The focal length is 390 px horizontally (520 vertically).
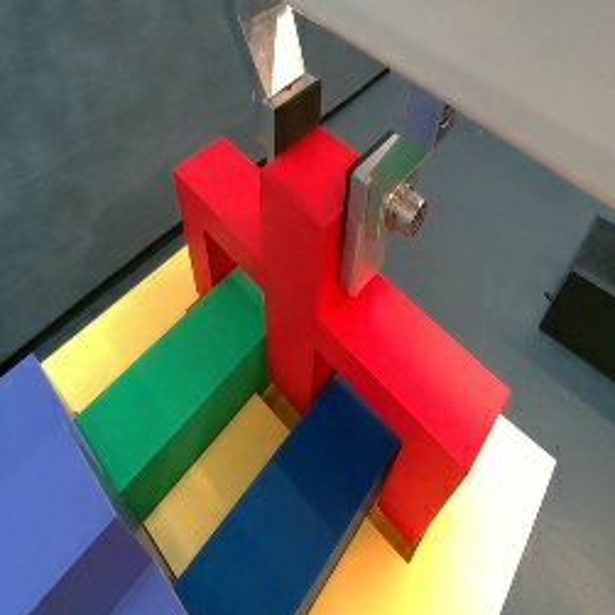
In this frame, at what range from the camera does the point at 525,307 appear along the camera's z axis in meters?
0.313

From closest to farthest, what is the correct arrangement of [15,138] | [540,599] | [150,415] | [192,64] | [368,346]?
[368,346] < [150,415] < [540,599] < [15,138] < [192,64]

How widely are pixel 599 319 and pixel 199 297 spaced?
0.270 metres

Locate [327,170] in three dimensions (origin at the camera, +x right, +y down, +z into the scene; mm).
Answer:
(7, -35, 131)

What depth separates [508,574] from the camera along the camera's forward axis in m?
0.164

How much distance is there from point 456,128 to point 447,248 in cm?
16.3

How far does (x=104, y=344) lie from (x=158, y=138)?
17.2cm

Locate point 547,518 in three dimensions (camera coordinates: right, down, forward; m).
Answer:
(0.143, 0.094, 0.229)

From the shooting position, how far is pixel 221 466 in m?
0.183

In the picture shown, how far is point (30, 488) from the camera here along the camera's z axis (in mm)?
102

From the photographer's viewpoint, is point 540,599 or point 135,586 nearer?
point 135,586

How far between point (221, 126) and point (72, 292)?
0.175m

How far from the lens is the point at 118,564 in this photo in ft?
0.359

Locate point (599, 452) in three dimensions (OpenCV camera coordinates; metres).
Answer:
(0.190, 0.071, 0.251)

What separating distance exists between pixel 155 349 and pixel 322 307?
0.090 m

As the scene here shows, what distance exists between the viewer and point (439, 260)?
337 millimetres

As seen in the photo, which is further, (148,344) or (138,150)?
(138,150)

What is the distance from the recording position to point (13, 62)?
276 millimetres

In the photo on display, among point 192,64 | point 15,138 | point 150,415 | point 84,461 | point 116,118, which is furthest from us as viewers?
point 192,64

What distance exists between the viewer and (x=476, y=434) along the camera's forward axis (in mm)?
125

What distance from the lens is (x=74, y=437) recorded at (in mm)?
114

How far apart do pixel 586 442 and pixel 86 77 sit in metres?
0.419

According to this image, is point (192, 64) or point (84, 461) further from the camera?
point (192, 64)
